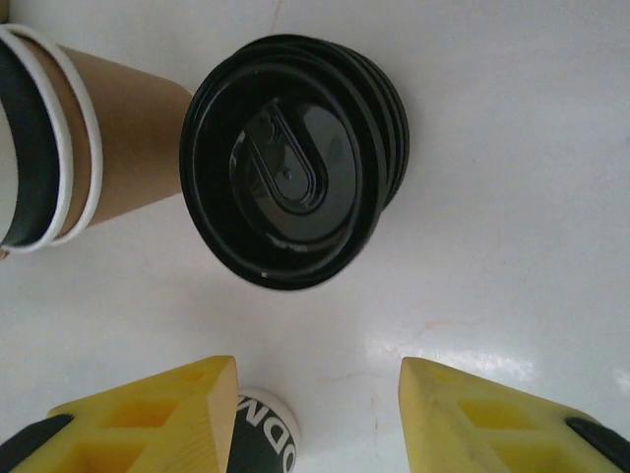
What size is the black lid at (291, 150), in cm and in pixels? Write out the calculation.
Physical size ≈ 9.7 cm
Edges: (226, 264), (348, 51)
Size in pixels = √((348 − 226)² + (264 − 51)²) = 245 px
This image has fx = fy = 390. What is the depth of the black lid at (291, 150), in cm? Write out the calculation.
Distance = focal length × physical size ÷ size in pixels = 390 × 9.7 ÷ 245 = 15.4 cm
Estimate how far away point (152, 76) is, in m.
0.204
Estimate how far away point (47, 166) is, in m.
0.132
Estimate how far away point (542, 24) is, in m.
0.153
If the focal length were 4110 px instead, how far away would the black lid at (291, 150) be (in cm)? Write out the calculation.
Distance = focal length × physical size ÷ size in pixels = 4110 × 9.7 ÷ 245 = 162.7 cm
